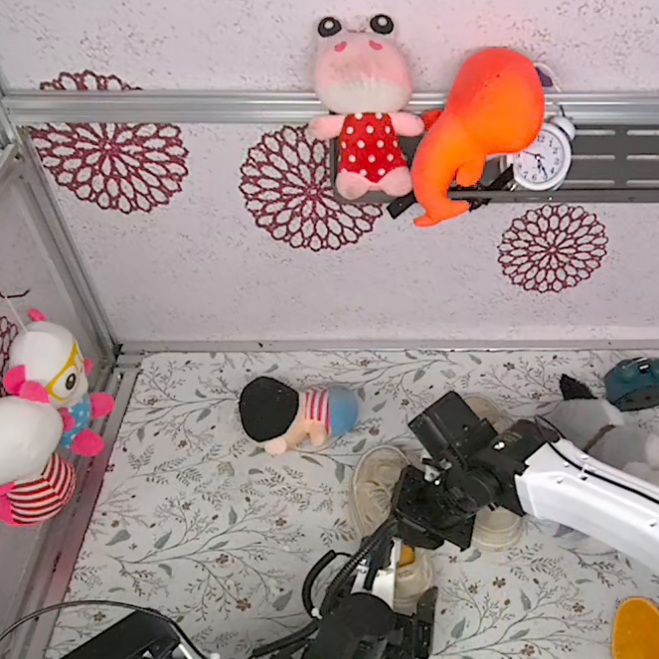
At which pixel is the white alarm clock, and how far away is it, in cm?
(540, 169), 91.9 cm
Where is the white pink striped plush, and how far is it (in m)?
(7, 453), 0.865 m
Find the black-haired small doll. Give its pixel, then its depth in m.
(279, 416), 1.060 m
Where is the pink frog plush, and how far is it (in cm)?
(363, 79), 83.8 cm
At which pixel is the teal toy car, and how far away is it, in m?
(630, 384), 1.104 m
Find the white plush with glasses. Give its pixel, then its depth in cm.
(45, 362), 95.4 cm
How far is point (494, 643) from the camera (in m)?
0.916
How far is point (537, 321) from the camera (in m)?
1.263
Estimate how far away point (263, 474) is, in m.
1.076
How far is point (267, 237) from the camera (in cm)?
112.1
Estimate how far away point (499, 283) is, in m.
1.204
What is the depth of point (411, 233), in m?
1.118
